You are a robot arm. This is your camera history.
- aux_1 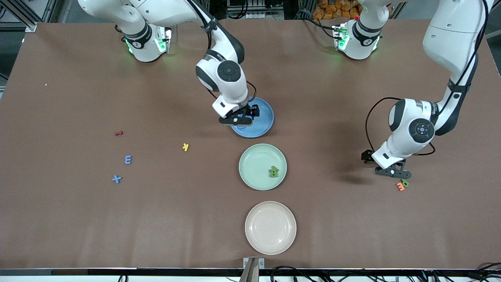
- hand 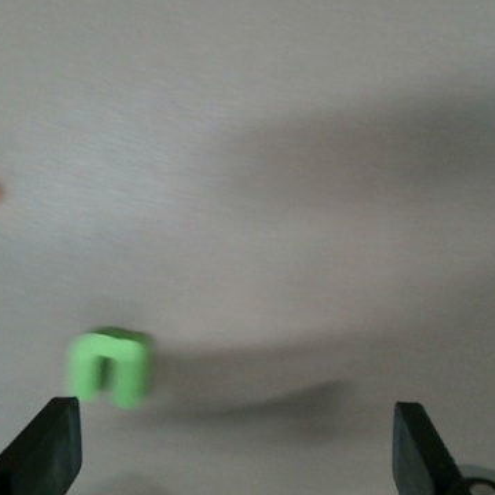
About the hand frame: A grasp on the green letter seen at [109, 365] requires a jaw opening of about 2.7 centimetres.
